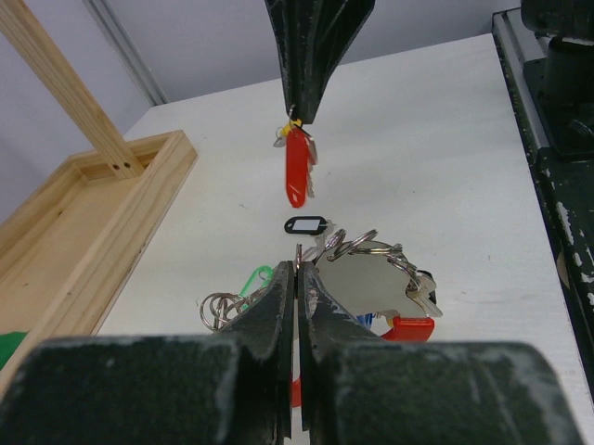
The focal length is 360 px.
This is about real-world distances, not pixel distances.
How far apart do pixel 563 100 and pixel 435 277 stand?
0.791 feet

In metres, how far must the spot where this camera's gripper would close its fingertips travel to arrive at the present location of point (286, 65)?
0.101

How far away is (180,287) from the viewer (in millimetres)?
377

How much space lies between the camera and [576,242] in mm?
272

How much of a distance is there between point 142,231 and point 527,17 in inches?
18.30

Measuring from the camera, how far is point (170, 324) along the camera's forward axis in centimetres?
34.6

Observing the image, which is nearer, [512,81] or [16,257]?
[512,81]

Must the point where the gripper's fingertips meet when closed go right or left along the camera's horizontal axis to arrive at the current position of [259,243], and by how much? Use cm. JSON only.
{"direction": "left", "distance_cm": 4.4}

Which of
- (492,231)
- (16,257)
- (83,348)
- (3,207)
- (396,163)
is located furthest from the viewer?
(3,207)

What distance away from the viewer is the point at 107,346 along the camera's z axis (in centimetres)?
3.3

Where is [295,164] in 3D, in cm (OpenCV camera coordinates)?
(-0.4, -3.2, 20.2)

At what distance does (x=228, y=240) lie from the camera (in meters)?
0.405

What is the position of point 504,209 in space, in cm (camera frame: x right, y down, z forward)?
(17.8, -1.1, 31.8)

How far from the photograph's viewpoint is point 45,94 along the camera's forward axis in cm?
64.0

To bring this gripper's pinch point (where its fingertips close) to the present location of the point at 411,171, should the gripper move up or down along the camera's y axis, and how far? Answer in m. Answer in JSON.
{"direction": "up", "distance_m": 0.074}

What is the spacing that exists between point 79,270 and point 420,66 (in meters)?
0.537

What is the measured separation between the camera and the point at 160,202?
0.477 meters

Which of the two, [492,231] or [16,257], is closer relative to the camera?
[492,231]

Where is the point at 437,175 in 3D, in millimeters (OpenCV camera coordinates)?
(140, -48, 374)

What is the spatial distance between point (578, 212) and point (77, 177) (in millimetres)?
684

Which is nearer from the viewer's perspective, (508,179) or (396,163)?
(508,179)

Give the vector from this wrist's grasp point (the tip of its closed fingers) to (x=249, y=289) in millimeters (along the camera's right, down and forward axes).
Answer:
(-48, 45, 194)

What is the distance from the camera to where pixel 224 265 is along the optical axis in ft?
1.242

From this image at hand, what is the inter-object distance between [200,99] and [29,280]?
0.463 m

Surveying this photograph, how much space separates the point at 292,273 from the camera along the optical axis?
0.130 m

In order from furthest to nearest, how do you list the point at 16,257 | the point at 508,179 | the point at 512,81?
the point at 16,257, the point at 512,81, the point at 508,179

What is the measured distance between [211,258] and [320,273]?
0.888ft
